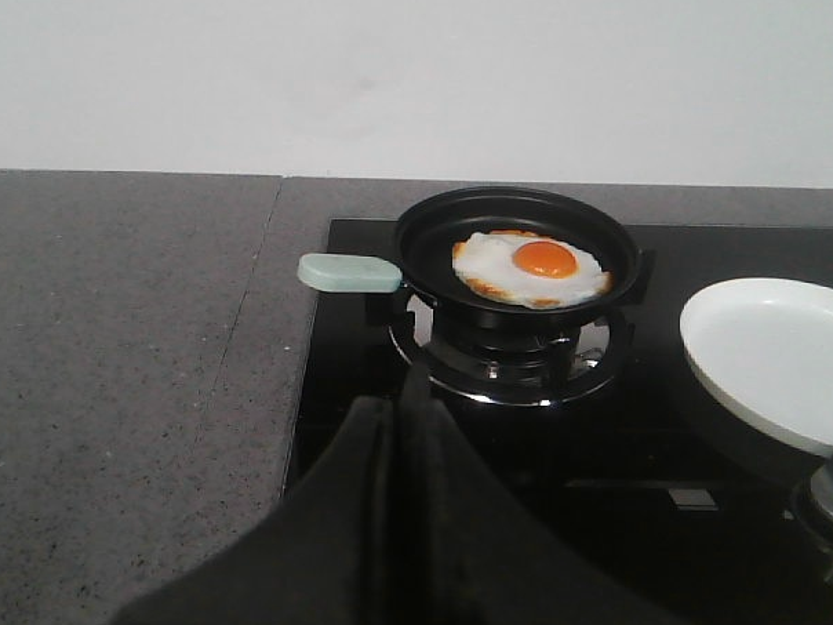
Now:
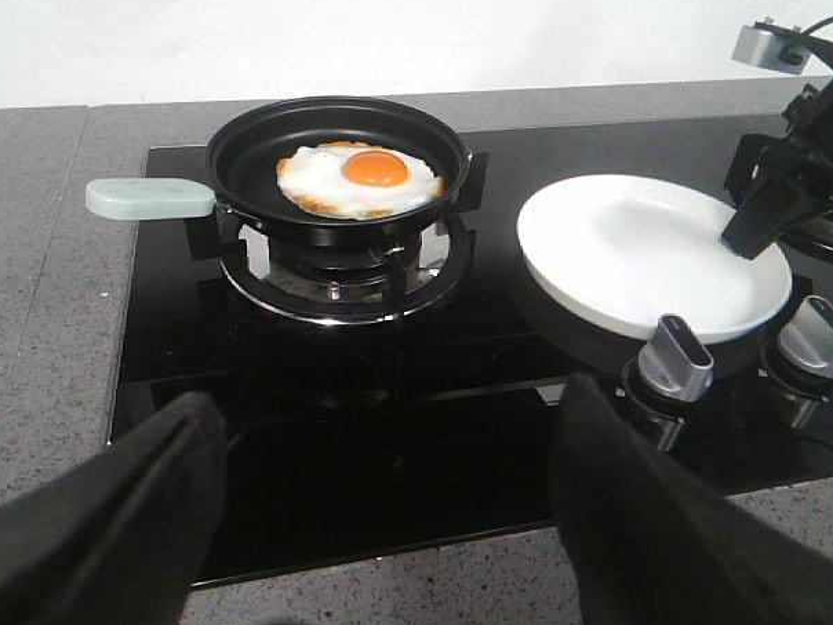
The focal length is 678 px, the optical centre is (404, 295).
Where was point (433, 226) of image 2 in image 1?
[598, 319]
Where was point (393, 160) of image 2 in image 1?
[562, 252]
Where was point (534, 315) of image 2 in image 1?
[695, 419]
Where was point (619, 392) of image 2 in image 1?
[787, 514]
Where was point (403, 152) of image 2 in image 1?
[572, 245]
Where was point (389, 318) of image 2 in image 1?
[545, 403]
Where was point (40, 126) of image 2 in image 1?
[242, 191]
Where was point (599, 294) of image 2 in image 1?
[767, 406]
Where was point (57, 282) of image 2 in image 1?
[248, 332]
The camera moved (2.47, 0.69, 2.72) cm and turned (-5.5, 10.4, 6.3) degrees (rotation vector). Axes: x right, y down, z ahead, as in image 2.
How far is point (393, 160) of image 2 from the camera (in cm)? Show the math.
Same point in image 1: (562, 252)
Lens distortion: small
Without the rotation = (562, 252) rotated by (5.5, -10.4, -6.3) degrees = (428, 178)
Disparity in x = 428 - 393 = 35 px
Pixels from centre = 428 - 404 = 24 px
Depth = (focal length * move right - pixels from centre * move ahead) / disparity = (678 * 2.47 - 24 * 2.72) / 35 = (1674.66 - 65.28) / 35 = 1609.38 / 35 = 46.0 cm
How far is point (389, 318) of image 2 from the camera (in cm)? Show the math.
Same point in image 1: (545, 403)
Lens distortion: small
Without the rotation = (545, 403) rotated by (5.5, -10.4, -6.3) degrees = (426, 326)
Disparity in x = 426 - 389 = 37 px
Pixels from centre = 426 - 404 = 22 px
Depth = (focal length * move right - pixels from centre * move ahead) / disparity = (678 * 2.47 - 22 * 2.72) / 37 = (1674.66 - 59.84) / 37 = 1614.82 / 37 = 43.6 cm
